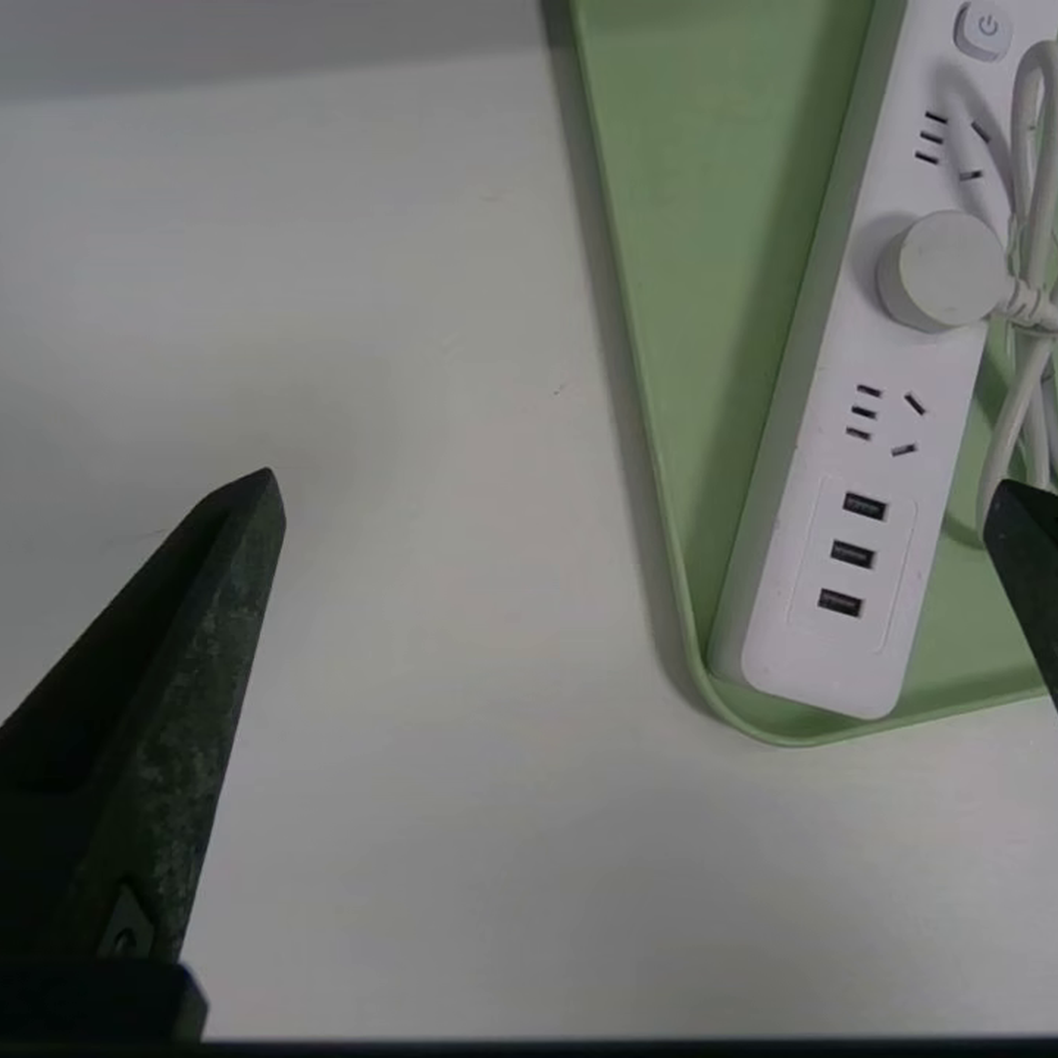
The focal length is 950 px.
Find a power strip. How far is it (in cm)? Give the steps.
Position in the image: (857, 457)
Endpoints: (795, 318), (979, 363)
Size in the image = √((979 - 795)² + (363 - 318)²) = 189 px
Real size ≈ 5.4 cm
Distance = focal length · real size / size in the image = 950 · 5.4 / 189 = 27.1 cm
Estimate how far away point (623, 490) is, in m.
0.29
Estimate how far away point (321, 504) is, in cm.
27.6
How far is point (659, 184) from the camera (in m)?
0.29
